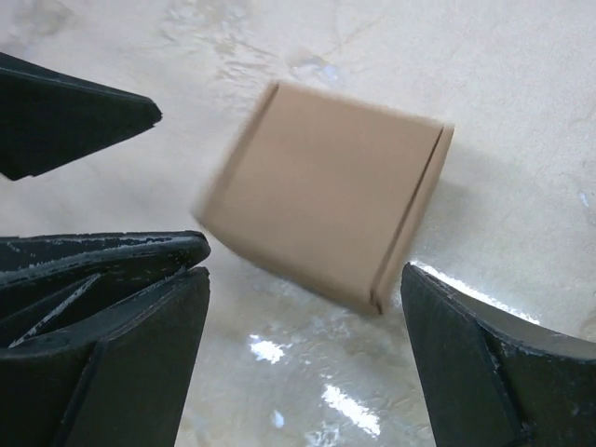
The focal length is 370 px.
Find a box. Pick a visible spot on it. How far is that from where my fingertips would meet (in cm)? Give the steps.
Where the fingertips would meet: at (302, 273), depth ≈ 14.9 cm
Box: at (321, 191), depth ≈ 19.7 cm
Forward = object depth - fingertip depth = 19.7 - 14.9 = 4.8 cm
Right of the fingertips ≈ 1.0 cm
Down from the fingertips ≈ -3.8 cm
Total distance = √(forward² + right² + down²) = √(4.8² + 1.0² + (-3.8)²) = 6.2 cm
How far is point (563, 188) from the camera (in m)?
0.225
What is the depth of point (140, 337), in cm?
8.9
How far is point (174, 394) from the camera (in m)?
0.112
